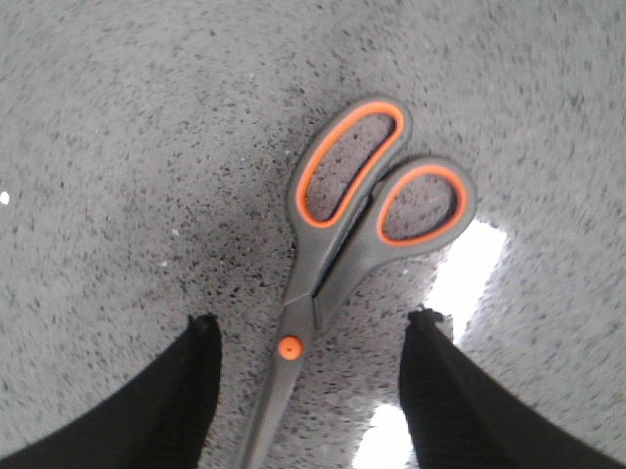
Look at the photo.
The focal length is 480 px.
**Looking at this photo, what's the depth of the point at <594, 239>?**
~8.5 in

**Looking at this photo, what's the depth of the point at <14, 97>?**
~9.7 in

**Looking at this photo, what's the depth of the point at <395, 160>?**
~9.0 in

